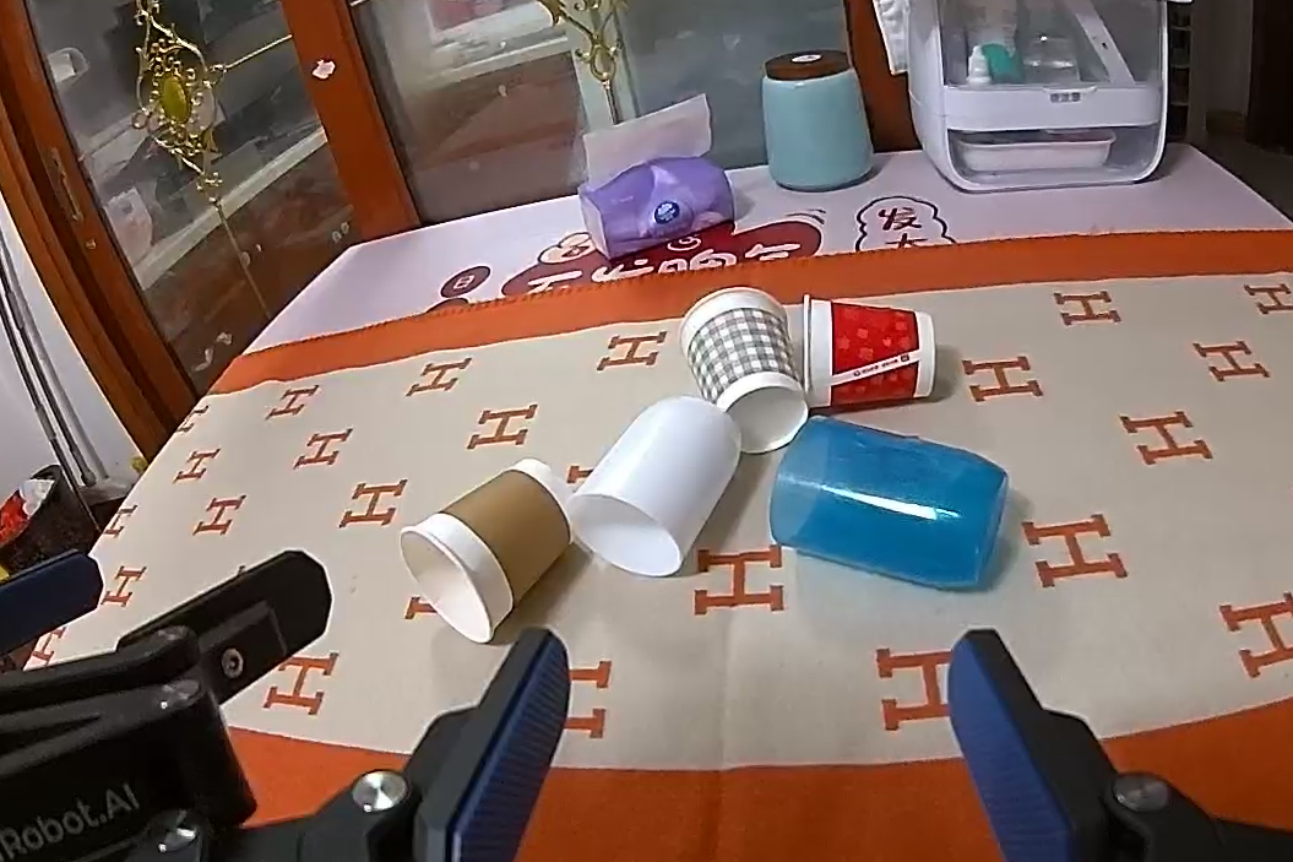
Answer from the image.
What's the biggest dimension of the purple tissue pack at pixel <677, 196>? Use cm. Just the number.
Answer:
14.5
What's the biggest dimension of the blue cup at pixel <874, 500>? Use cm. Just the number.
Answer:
10.5
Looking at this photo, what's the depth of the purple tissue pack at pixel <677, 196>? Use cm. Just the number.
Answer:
69.1
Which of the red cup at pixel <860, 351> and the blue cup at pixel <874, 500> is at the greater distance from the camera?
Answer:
red cup
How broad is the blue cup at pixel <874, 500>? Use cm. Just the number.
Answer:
6.5
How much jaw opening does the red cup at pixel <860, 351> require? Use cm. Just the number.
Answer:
7.8
